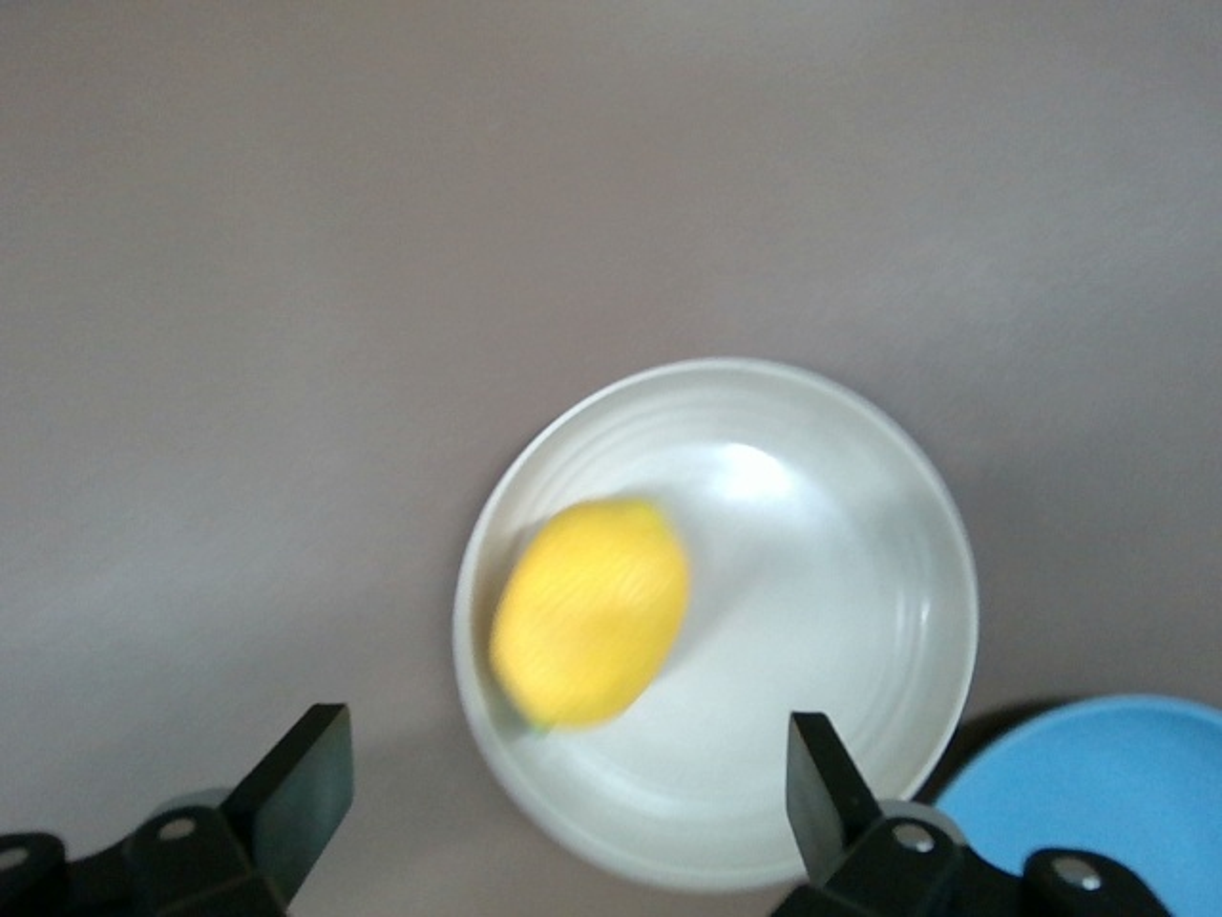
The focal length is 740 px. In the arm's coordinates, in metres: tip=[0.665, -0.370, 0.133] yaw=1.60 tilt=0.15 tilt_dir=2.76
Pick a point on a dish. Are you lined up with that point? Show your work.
Dish: at (839, 574)
Spot straight below the gripper: (572, 670)
Offset right in the picture ≈ 0.107 m
Offset up in the picture ≈ 0.024 m
Picture right, in the arm's axes = (cos(yaw), sin(yaw)) = (cos(1.60), sin(1.60)) = (-0.029, 1.000)
Picture up, in the arm's axes = (-sin(yaw), cos(yaw)) = (-1.000, -0.029)
Move = offset right × picture right + offset up × picture up = 0.107 × (-0.029, 1.000) + 0.024 × (-1.000, -0.029) = (-0.027, 0.106) m
Goal = tip + move = (0.665, -0.370) + (-0.027, 0.106) = (0.638, -0.264) m
Length of the move = √((-0.027)² + 0.106²) = 0.109 m
Lined up (within 0.02 m)? 0.109 ≥ 0.02, so no
